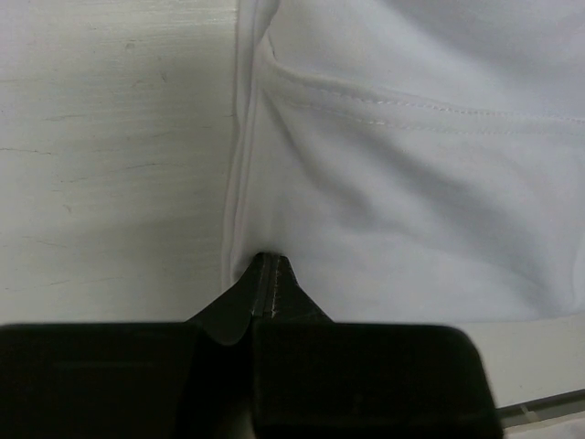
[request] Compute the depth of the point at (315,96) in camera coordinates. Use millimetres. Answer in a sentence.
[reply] Along the camera's viewing axis, the point at (315,96) is 123 mm out.
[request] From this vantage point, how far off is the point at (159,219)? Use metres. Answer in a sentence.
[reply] The depth of the point at (159,219) is 0.131 m.
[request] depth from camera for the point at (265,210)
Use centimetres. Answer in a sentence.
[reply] Seen from the camera, the point at (265,210) lies at a depth of 14.0 cm.
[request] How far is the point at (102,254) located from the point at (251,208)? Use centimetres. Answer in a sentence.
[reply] A straight line from the point at (102,254) to the point at (251,208) would be 5.8 cm long.
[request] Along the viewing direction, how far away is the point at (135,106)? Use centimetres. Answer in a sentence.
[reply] Measured from the camera, the point at (135,106) is 10.9 cm away.
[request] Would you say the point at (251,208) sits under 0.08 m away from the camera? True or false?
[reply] False.
